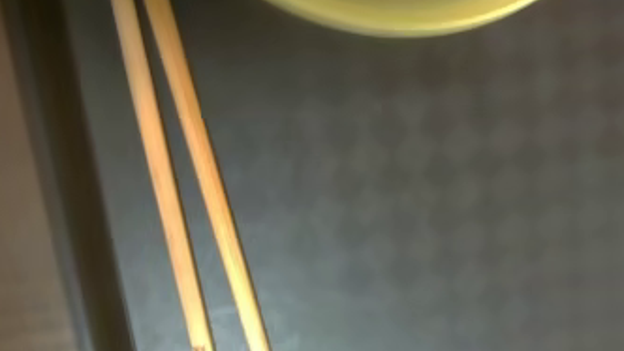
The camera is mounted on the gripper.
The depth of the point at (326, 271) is twenty-two centimetres.
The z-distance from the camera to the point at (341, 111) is twenty-two centimetres.
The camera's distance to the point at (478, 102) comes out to twenty-two centimetres.
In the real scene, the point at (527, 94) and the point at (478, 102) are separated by two centimetres, point to point.
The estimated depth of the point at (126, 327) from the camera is twenty-one centimetres.
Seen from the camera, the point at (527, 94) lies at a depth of twenty-three centimetres.
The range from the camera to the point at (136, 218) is twenty-one centimetres.
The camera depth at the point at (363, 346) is twenty-three centimetres.
